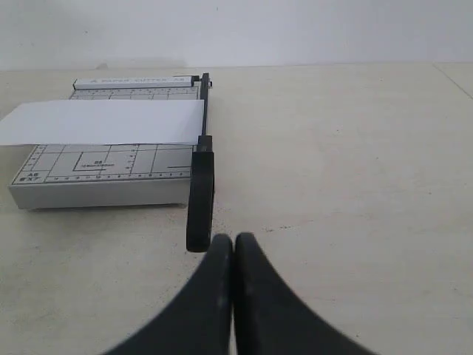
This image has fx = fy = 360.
### How far apart sideways are the gripper tips and the spot at (x=89, y=178), and in what direction?
Left: 13.8 centimetres

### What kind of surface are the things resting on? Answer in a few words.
A pale tabletop

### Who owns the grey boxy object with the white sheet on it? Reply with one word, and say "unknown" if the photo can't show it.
Unknown

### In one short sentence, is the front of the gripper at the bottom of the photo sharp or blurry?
The gripper at the bottom looks dark and blurry.

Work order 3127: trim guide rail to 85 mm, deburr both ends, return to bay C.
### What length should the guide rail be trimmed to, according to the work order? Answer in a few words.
85 mm

### Determine if the end effector, advanced 50 centimetres along its pointing direction, would still be short of the spot at (x=89, y=178). (Y/N)
N

